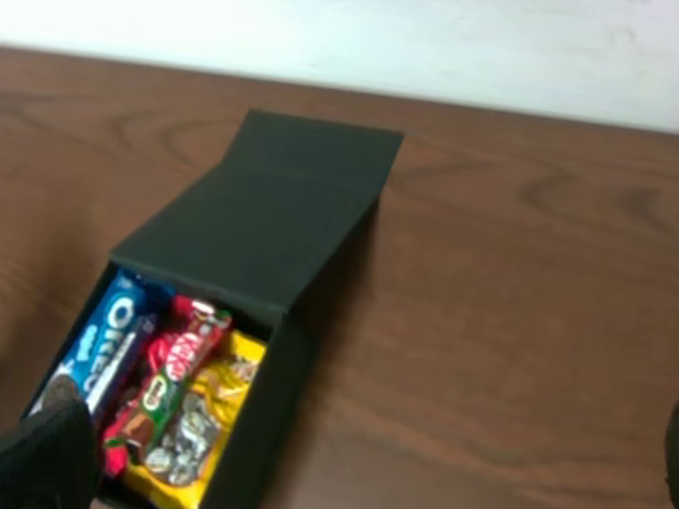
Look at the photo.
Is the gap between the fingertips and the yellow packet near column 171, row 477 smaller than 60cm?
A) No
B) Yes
B
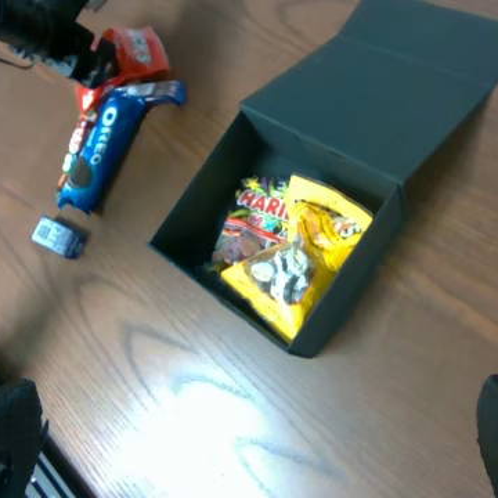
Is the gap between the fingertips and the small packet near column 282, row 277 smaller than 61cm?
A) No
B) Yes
B
